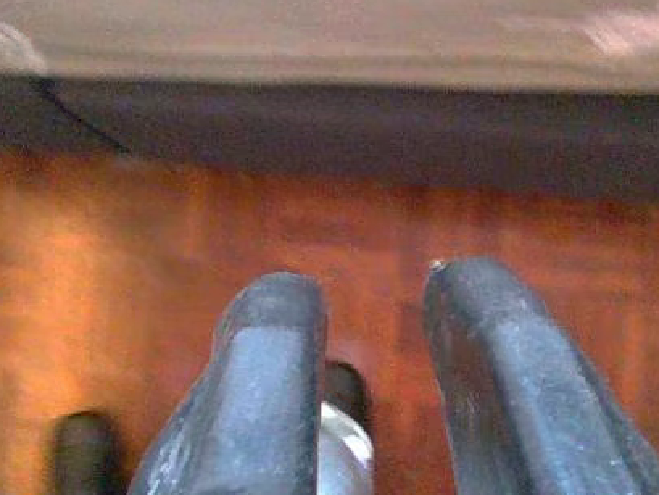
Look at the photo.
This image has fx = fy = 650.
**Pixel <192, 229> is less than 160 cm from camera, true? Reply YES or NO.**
YES

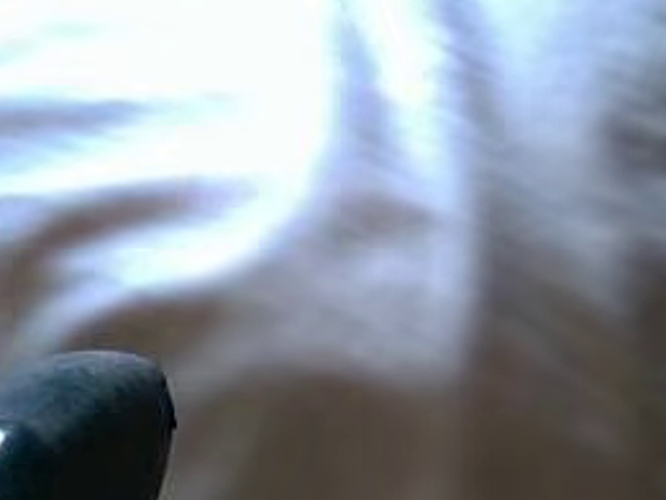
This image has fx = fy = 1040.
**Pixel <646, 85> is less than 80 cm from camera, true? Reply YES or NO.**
YES

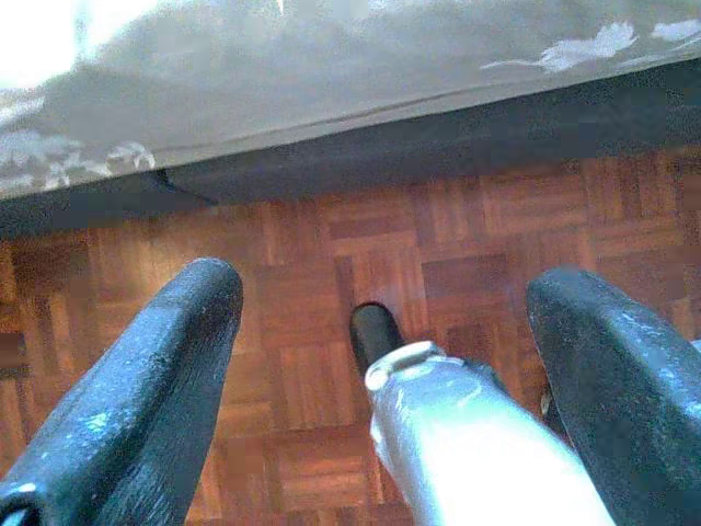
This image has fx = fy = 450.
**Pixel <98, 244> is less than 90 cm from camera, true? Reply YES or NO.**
YES

